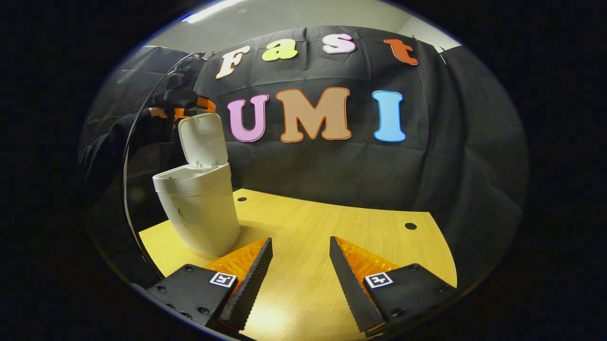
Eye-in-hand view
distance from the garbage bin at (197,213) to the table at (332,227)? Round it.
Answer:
About 0.45 m
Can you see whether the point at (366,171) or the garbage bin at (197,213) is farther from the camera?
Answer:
The point at (366,171)
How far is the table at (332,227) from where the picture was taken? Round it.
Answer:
About 0.55 m
